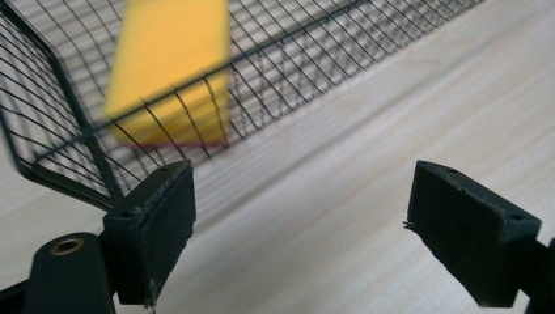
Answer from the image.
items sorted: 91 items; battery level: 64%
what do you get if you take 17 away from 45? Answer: it's 28
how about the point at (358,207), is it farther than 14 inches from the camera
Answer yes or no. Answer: No
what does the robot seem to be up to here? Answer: it seems to be moving something into or out of a wire container.
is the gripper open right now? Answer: yes, its two jaws are spread apart.
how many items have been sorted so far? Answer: 91 items
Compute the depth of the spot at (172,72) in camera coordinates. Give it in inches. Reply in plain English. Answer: From where the picture was taken, the spot at (172,72) is about 6.6 inches away.
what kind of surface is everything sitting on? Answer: a pale, wood-grain surface
